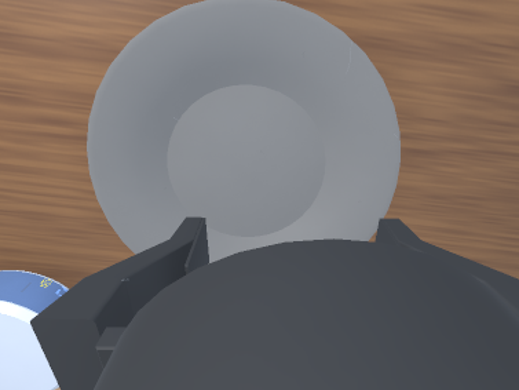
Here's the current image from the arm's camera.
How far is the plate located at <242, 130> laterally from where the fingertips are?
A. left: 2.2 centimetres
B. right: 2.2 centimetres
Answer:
A. left: 2.2 centimetres
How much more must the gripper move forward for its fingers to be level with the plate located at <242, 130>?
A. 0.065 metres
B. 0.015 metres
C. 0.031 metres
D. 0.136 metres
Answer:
A. 0.065 metres
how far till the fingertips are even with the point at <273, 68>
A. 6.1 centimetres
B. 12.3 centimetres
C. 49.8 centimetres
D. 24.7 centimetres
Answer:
A. 6.1 centimetres
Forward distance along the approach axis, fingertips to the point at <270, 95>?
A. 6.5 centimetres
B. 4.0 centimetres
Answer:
A. 6.5 centimetres
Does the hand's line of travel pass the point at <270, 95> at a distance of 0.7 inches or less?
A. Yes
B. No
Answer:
B. No
